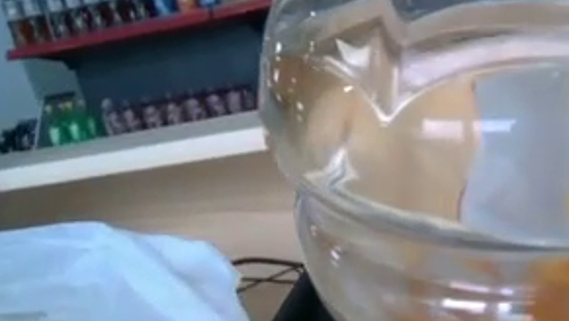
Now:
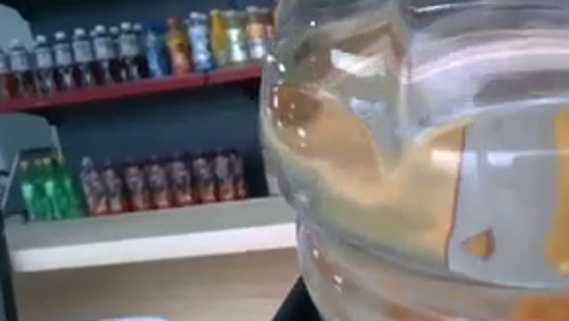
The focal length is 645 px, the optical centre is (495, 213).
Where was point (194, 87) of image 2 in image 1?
[200, 23]
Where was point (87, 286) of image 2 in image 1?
[59, 205]
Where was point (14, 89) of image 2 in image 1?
[30, 34]
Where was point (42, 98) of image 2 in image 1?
[56, 43]
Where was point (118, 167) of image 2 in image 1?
[136, 107]
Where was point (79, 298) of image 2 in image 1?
[53, 217]
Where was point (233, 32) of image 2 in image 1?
out of view
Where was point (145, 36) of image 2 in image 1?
out of view
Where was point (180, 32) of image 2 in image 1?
out of view
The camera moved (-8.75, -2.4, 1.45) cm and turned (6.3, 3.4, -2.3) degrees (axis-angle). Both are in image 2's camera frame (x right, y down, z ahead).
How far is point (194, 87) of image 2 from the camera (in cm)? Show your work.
Same point in image 1: (200, 23)
Lens distortion: small
With the camera's turn undone = (200, 23) rotated by (-6.3, -3.4, 2.3) degrees = (168, 81)
Shift in x = 168 − 194 = -26 px
Pixels from centre = 168 − 495 = -327 px
Depth = (focal length × move right − pixels from centre × move ahead) ÷ shift = (645 × (-8.75) − (-327) × 1.45) ÷ (-26) = (-5643.75 − (-474.15)) ÷ (-26) = -5169.6 ÷ (-26) = 198.8 cm
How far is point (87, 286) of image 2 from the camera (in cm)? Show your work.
Same point in image 1: (59, 205)
Lens distortion: small
With the camera's turn undone = (59, 205) rotated by (-6.3, -3.4, 2.3) degrees = (-1, 258)
Shift in x = -1 − 87 = -88 px
Pixels from centre = -1 − 495 = -496 px
Depth = (focal length × move right − pixels from centre × move ahead) ÷ shift = (645 × (-8.75) − (-496) × 1.45) ÷ (-88) = (-5643.75 − (-719.2)) ÷ (-88) = -4924.55 ÷ (-88) = 56.0 cm
